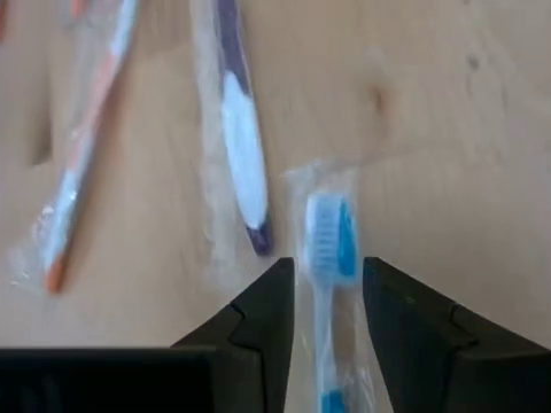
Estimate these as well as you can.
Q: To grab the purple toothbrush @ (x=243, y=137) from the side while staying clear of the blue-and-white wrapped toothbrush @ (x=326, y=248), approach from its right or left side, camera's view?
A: Left
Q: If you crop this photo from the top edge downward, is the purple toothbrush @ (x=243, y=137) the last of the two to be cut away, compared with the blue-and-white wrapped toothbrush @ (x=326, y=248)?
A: No
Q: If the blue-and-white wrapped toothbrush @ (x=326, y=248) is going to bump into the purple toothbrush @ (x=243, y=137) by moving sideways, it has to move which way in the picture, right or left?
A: Left
